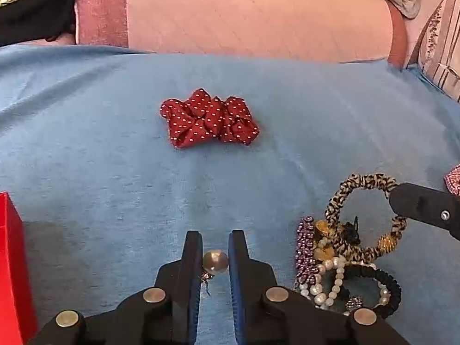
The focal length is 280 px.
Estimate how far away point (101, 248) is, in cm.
19.0
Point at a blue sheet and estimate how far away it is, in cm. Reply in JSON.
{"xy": [80, 144], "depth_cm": 26.3}
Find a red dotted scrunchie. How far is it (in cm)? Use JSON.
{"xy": [211, 123], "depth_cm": 26.9}
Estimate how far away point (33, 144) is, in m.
0.252
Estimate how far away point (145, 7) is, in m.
0.432
